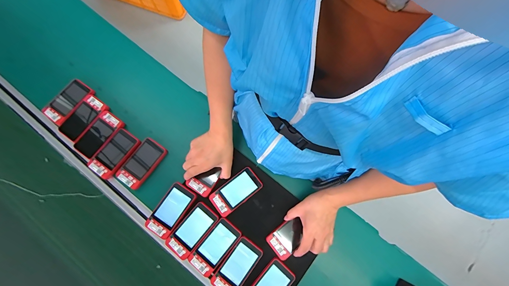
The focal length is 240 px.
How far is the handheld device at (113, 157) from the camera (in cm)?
59.7
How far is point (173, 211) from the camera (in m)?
0.55
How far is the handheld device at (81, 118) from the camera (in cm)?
61.5
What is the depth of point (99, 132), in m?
0.60
